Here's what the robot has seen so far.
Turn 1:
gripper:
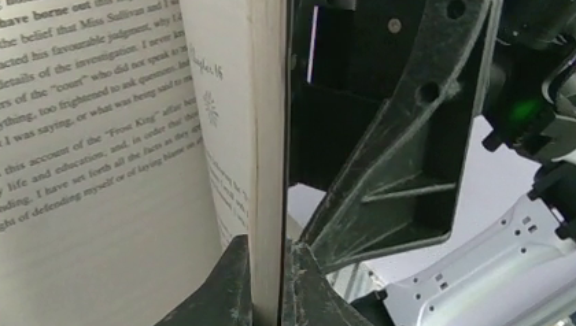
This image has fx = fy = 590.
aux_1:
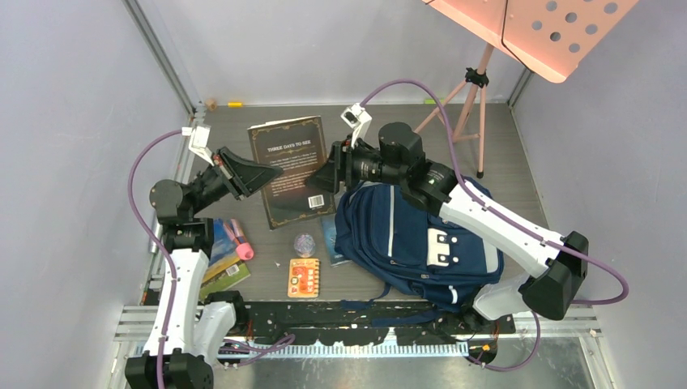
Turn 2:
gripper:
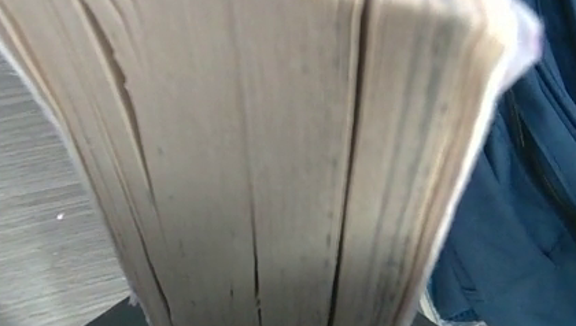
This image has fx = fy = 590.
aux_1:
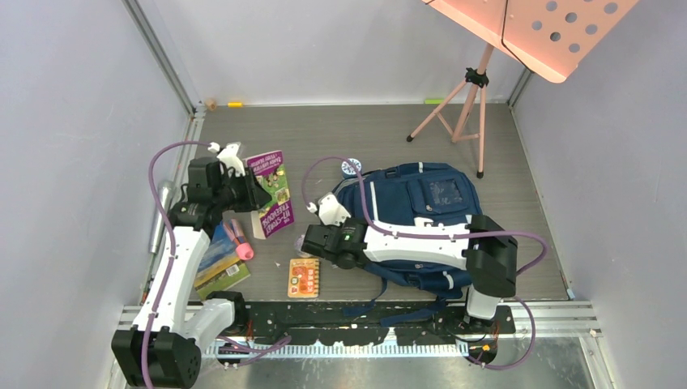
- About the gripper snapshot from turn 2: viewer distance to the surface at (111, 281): 30 cm.
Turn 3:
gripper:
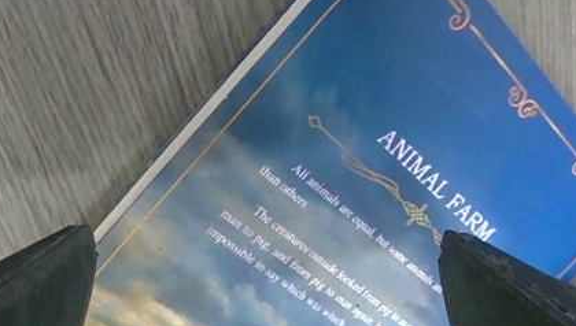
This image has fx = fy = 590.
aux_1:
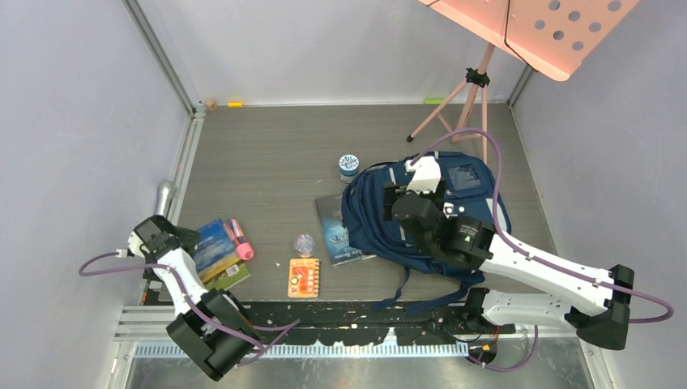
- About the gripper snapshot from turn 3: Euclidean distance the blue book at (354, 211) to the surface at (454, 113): 4 cm.
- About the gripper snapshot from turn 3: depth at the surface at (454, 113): 18 cm.
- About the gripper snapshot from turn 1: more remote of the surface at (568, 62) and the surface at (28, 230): The surface at (568, 62).
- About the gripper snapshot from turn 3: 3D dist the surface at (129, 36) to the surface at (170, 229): 6 cm.
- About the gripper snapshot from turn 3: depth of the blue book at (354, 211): 18 cm.
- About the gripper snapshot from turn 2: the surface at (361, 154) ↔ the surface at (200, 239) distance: 2 cm.
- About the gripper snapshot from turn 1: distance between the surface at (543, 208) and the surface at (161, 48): 49 cm.
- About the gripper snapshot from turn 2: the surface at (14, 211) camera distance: 28 cm.
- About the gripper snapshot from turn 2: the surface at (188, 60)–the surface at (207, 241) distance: 2 cm.
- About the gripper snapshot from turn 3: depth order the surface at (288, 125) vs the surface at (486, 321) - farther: The surface at (288, 125).
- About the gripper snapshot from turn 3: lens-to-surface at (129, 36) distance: 16 cm.
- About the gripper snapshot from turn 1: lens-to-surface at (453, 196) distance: 24 cm.
